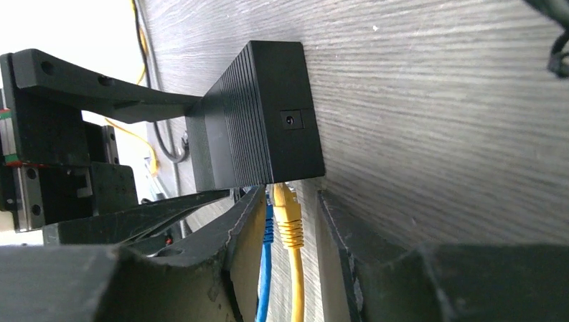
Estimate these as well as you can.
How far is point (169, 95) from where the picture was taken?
From the viewpoint of this photo, point (169, 95) is 22.9 cm away.
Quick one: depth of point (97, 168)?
Point (97, 168) is at a depth of 21.7 cm.
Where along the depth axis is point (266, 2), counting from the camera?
Point (266, 2) has a depth from the camera of 17.5 cm.
